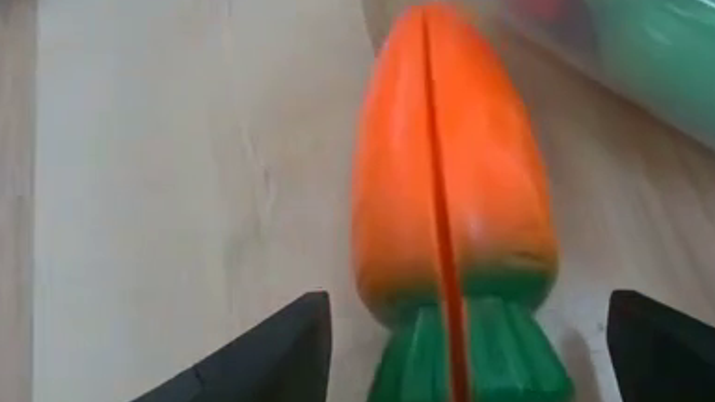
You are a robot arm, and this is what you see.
The camera sees the orange toy carrot at column 445, row 226 at a depth of 100 mm.
The camera sees pixel column 654, row 218 at a depth of 130 mm.
The camera sees pixel column 328, row 250 at a depth of 137 mm.
The camera sees pixel column 319, row 196 at a depth of 143 mm.
